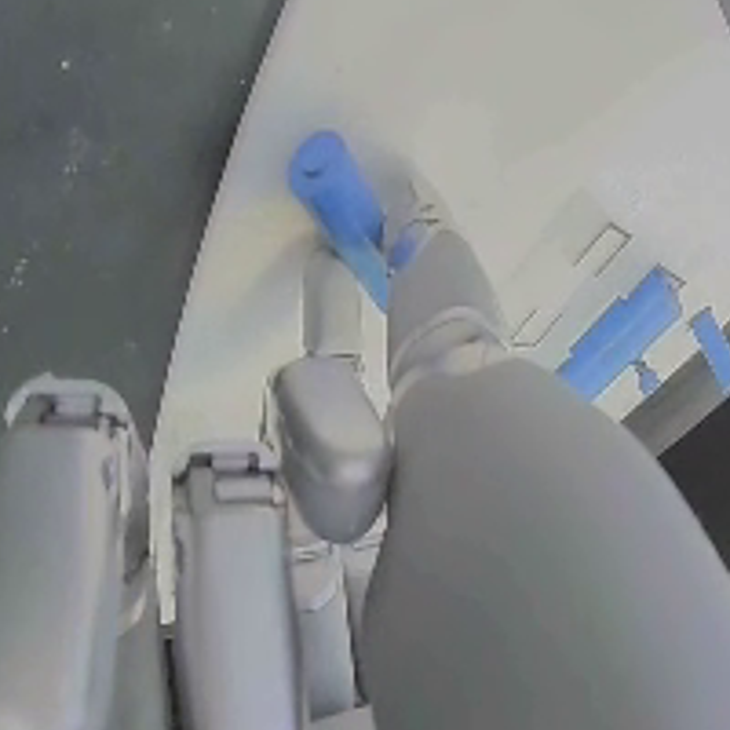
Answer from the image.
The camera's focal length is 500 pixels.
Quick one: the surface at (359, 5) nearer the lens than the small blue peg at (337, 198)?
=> yep
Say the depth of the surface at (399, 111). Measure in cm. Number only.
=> 11
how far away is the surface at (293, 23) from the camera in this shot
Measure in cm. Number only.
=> 9
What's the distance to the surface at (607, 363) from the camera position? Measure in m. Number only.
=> 0.19
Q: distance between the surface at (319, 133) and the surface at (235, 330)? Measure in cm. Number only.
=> 6
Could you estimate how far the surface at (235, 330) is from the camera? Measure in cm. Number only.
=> 15
